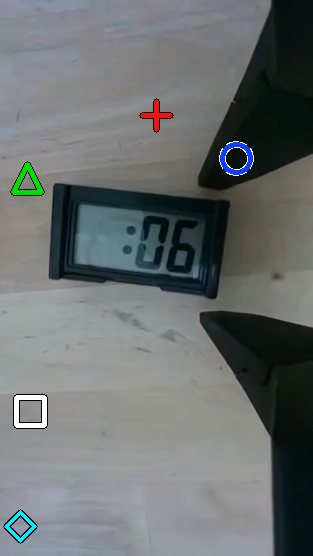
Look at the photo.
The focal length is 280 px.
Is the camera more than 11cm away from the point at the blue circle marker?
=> no
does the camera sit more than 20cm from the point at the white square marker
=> no
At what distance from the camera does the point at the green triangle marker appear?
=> 9.8cm
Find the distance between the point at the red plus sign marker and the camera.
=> 9.5cm
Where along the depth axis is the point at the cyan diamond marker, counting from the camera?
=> 11.5cm
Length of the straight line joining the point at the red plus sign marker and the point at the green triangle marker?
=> 5.0cm
